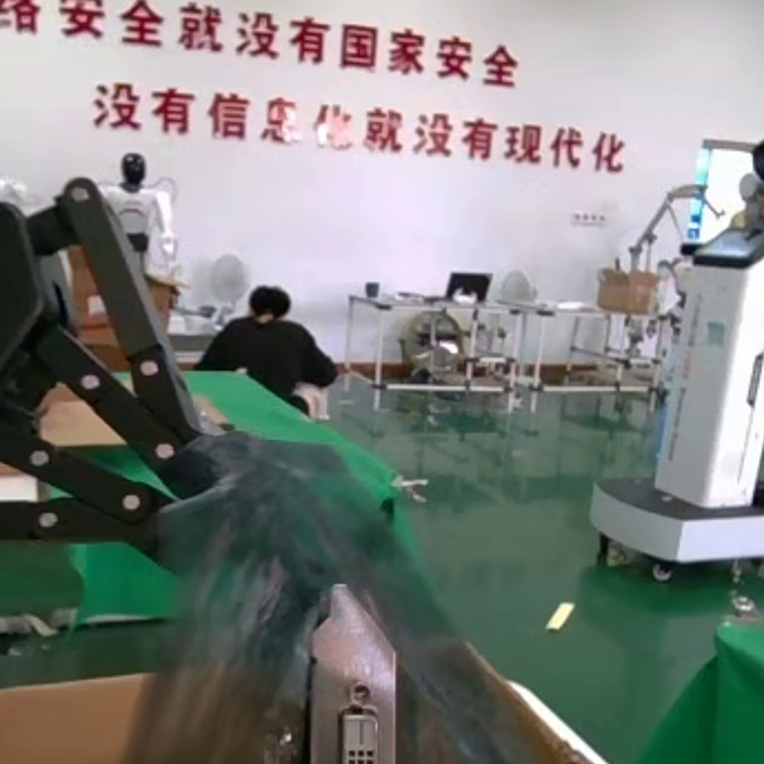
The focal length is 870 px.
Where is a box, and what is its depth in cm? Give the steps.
Position in the image: (627, 294)
Endpoints: (598, 292), (656, 292)
Apparent size = 656 − 598 = 58 px
Physical size ≈ 36.4 cm
Distance from the camera = focal length × physical size / apparent size = 870 × 36.4 / 58 = 546.0 cm
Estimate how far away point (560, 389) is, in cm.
580.7
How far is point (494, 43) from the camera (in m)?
5.517
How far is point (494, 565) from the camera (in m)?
3.083
